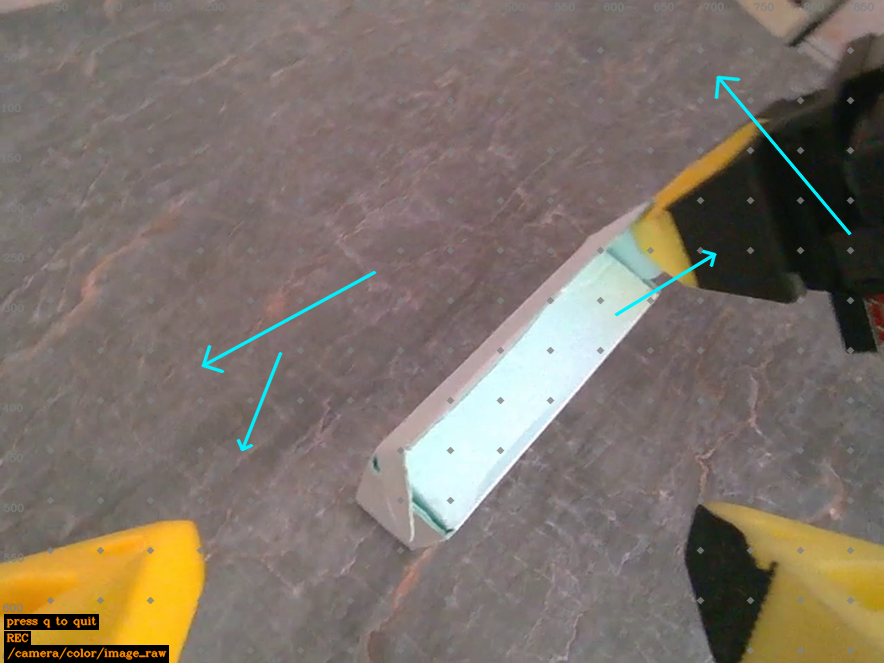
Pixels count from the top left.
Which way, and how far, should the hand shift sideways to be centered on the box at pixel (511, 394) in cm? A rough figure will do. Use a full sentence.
Compared with the fingertips, the box at pixel (511, 394) sits off to the side by 3 centimeters to the right.
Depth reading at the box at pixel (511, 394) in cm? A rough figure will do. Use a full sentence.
The box at pixel (511, 394) has a depth from the camera of 21 centimeters.
